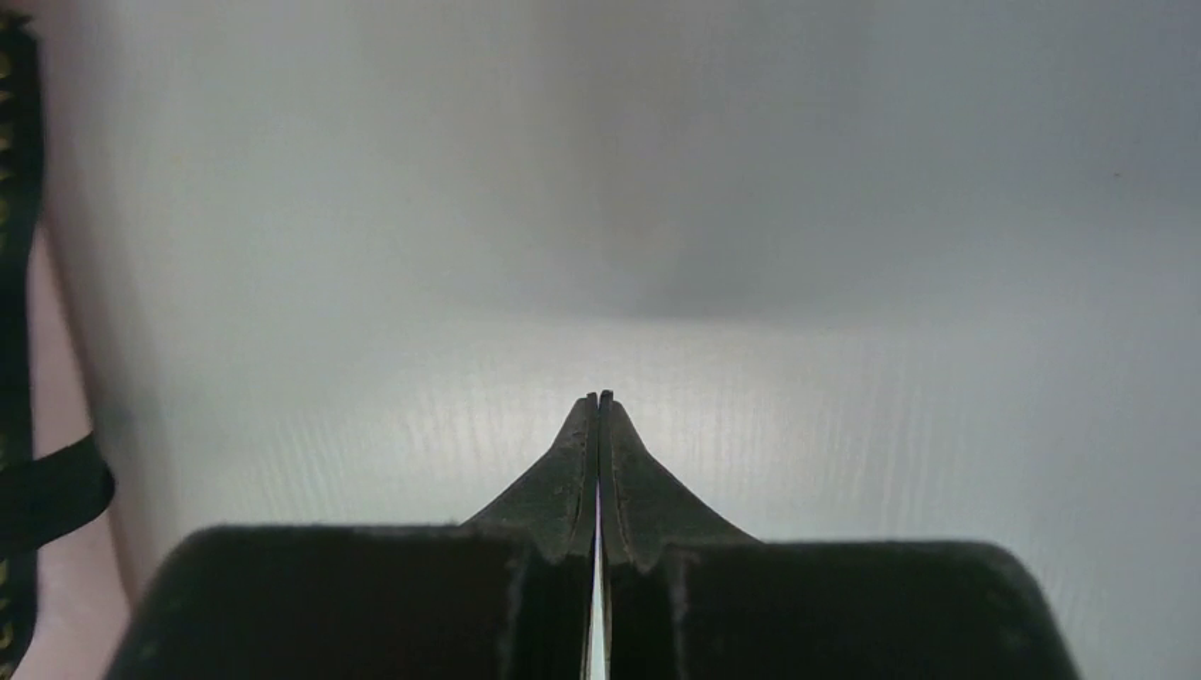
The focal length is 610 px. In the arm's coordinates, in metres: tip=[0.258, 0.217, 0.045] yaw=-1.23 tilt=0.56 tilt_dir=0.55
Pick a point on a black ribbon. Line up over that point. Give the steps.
Black ribbon: pixel (55, 489)
Where the gripper would land: (614, 358)
Offset right in the picture ~ -0.186 m
Offset up in the picture ~ -0.050 m
Picture right, in the arm's axes = (cos(yaw), sin(yaw)) = (cos(-1.23), sin(-1.23)) = (0.334, -0.942)
Picture up, in the arm's axes = (-sin(yaw), cos(yaw)) = (0.942, 0.334)
Move = offset right * picture right + offset up * picture up = -0.186 * (0.334, -0.942) + (-0.050) * (0.942, 0.334) = (-0.109, 0.159) m
Goal = tip + move = (0.258, 0.217) + (-0.109, 0.159) = (0.149, 0.376) m
Distance to move = sqrt((-0.109)**2 + 0.159**2) = 0.193 m
Already lined up (within 0.02 m)? 0.193 >= 0.02, so no
